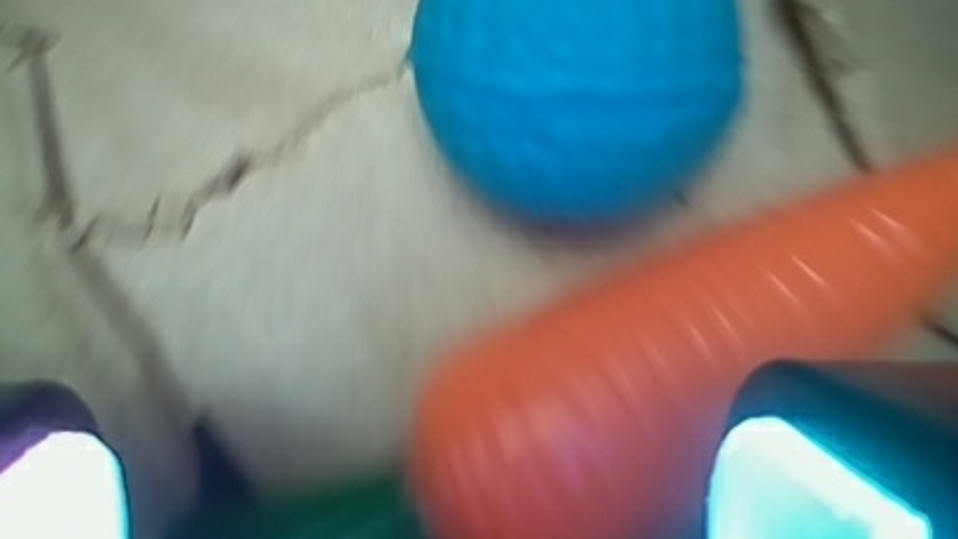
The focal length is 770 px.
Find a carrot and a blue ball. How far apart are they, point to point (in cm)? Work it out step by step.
Carrot: pixel (726, 344), depth ~ 8.9 cm
Blue ball: pixel (579, 50), depth ~ 8.7 cm
Difference across the image ~ 3.9 cm
Depth difference = 8.9 - 8.7 = 0.2 cm
Total distance = sqrt(difference across the image**2 + depth difference**2) = sqrt(3.9**2 + 0.2**2) = 3.9 cm
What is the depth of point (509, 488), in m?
0.085
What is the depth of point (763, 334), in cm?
9.0
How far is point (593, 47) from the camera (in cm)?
8.6
